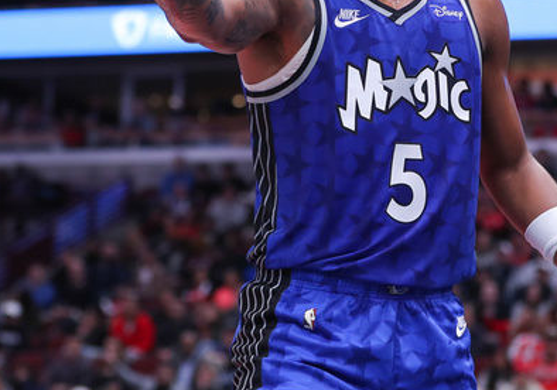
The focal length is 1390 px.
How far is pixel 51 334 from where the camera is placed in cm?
1786

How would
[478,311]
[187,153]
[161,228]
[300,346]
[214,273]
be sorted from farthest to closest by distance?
1. [187,153]
2. [161,228]
3. [214,273]
4. [478,311]
5. [300,346]

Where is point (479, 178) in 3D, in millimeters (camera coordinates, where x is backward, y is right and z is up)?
(-4230, 614, 49)

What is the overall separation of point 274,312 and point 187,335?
12123mm

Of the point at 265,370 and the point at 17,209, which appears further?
the point at 17,209

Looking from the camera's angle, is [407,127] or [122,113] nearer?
[407,127]

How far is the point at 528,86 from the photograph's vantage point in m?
23.9

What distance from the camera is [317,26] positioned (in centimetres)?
358

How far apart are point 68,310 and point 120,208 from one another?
6.33 meters

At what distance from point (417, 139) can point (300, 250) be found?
0.42 metres

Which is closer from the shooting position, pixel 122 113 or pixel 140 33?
pixel 140 33

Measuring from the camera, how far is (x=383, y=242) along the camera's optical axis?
355 centimetres

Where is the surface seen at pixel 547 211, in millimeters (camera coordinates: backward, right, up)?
(-3975, 772, -47)

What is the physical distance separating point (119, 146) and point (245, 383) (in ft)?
75.8

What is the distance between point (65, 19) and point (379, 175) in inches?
876

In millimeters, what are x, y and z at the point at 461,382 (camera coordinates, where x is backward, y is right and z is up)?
(-3646, 478, -489)

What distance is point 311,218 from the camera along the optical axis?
3.57 meters

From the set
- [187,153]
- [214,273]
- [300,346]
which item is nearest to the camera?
[300,346]

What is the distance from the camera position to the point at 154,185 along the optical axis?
26.0 meters

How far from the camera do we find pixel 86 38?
2502 centimetres

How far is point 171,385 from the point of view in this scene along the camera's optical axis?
1493 cm

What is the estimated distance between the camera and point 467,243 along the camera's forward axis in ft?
12.2

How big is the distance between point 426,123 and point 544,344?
403 inches
